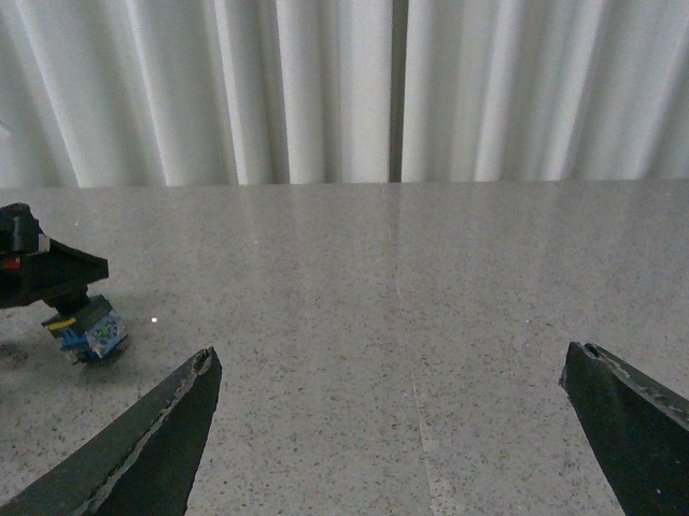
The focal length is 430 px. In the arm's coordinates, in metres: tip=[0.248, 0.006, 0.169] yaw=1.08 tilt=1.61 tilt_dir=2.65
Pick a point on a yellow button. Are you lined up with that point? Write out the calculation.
Yellow button: at (62, 324)
Spot straight below the gripper: below the image
Gap right in the image ≈ -0.210 m
Gap up in the image ≈ 0.164 m
Image right, in the arm's axes = (cos(yaw), sin(yaw)) = (cos(1.08), sin(1.08)) = (0.471, 0.882)
Image up, in the arm's axes = (-sin(yaw), cos(yaw)) = (-0.882, 0.471)
Move = gap right × image right + gap up × image up = -0.210 × (0.471, 0.882) + 0.164 × (-0.882, 0.471) = (-0.244, -0.108) m
Target = tip + move = (0.248, 0.006) + (-0.244, -0.108) = (0.004, -0.102) m
Length of the move = √((-0.244)² + (-0.108)²) = 0.267 m
Lined up (within 0.02 m)? 0.267 ≥ 0.02, so no
